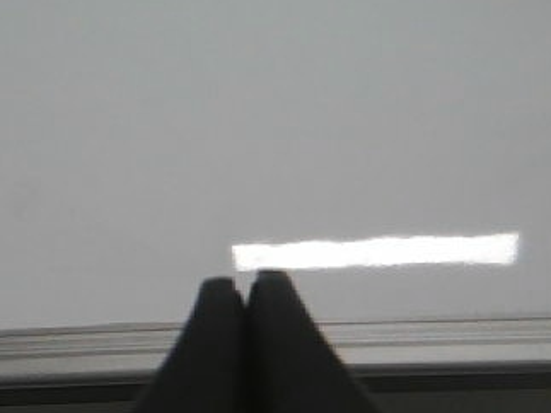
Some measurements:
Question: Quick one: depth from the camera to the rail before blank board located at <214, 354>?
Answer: 93 mm

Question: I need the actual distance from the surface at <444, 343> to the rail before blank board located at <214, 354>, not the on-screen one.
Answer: 233 mm

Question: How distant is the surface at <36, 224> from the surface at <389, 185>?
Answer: 138 mm

